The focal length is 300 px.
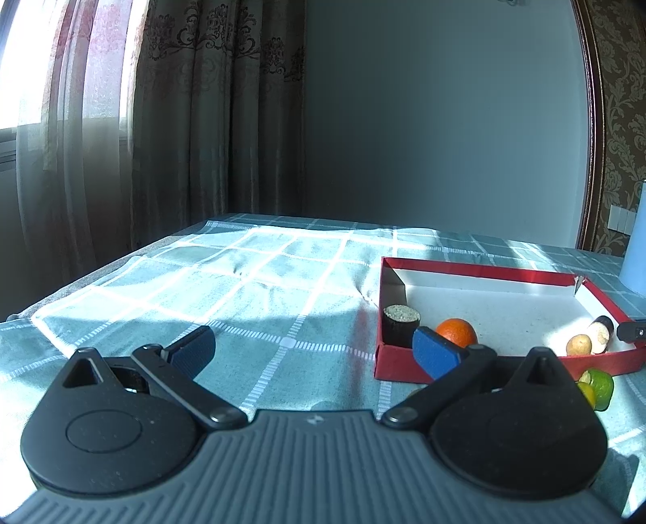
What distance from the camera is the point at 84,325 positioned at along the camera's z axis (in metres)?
0.239

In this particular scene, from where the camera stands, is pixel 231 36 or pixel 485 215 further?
pixel 485 215

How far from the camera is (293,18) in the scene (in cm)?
108.9

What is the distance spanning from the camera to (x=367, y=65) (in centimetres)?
110.2

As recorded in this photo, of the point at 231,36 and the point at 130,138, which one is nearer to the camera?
the point at 130,138

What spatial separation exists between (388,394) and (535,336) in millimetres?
188

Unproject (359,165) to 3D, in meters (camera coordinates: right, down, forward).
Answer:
(0.191, -0.386, 1.252)

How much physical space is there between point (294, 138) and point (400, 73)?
56.4 cm

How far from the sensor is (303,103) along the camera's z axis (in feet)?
4.196

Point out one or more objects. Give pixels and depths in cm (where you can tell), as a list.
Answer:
- tray (481, 269): 35.3 cm
- green fruit (600, 383)

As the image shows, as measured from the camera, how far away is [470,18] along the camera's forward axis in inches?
32.43

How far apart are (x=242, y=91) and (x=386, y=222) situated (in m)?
0.789

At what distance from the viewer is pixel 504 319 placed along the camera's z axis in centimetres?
28.5

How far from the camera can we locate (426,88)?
1.022 meters

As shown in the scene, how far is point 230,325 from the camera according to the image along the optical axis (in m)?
0.277

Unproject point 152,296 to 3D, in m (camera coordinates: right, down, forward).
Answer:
(-0.190, 0.048, 0.315)

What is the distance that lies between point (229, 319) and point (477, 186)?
110.0cm

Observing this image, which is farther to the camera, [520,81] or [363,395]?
[520,81]
